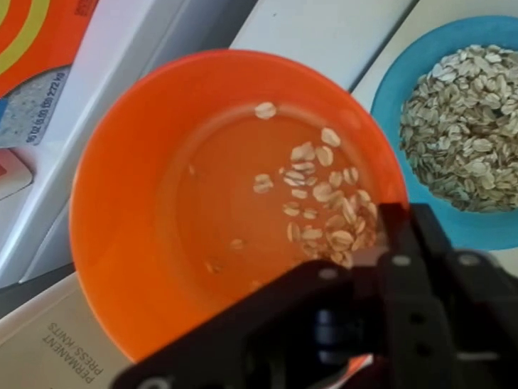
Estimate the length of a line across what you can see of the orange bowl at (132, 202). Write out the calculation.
Real size ≈ 11.1 cm
Edge pixels: (72, 249), (368, 114)
Size in pixels = √((368 − 72)² + (249 − 114)²) = 325 px
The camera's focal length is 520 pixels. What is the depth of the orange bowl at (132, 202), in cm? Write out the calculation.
Depth = focal length × real size ÷ size in pixels = 520 × 11.1 ÷ 325 = 17.8 cm
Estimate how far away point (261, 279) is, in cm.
20.5
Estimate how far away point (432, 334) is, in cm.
9.2
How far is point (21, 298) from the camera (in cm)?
50.3
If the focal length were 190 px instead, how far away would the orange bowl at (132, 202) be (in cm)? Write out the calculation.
Depth = focal length × real size ÷ size in pixels = 190 × 11.1 ÷ 325 = 6.5 cm
